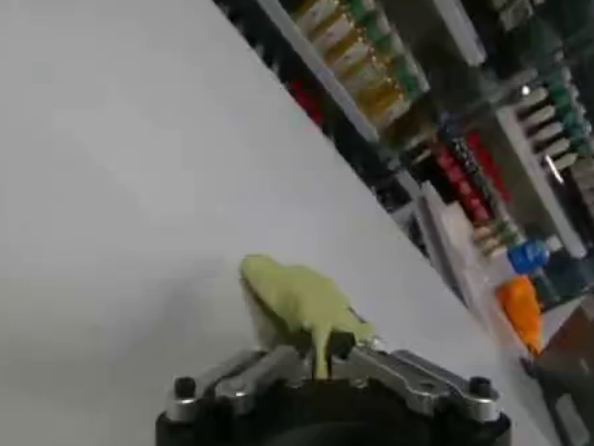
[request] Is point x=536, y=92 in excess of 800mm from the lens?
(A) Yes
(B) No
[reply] A
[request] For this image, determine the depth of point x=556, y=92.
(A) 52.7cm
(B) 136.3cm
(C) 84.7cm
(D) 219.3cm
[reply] B
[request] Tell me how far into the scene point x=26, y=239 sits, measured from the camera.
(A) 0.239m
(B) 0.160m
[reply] B
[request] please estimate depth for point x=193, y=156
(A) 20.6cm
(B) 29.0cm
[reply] B
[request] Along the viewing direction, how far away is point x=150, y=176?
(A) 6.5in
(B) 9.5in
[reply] B
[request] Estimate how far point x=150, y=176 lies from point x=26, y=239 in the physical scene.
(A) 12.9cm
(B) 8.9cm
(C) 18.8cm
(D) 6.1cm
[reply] B
